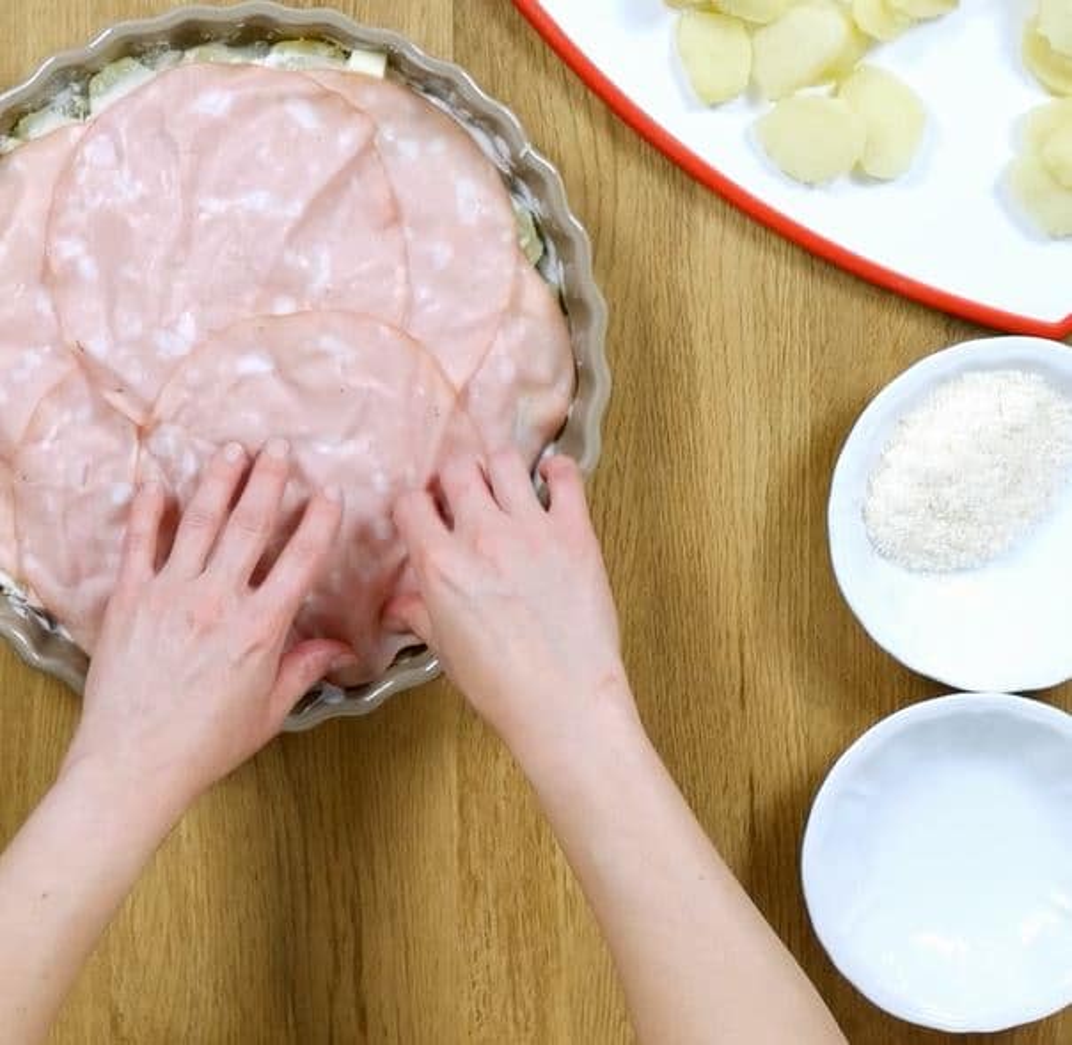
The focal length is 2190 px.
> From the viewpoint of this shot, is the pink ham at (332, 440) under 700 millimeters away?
No
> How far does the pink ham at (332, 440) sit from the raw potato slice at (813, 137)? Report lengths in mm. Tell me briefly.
It's about 270 millimeters.
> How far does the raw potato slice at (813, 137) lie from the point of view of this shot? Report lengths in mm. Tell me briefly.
1029 millimeters from the camera.
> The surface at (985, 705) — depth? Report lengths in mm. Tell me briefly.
The depth is 1023 millimeters.
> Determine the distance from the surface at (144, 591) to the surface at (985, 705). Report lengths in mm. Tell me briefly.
About 391 millimeters, straight-line.
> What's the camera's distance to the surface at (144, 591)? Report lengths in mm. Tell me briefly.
It's 946 millimeters away.
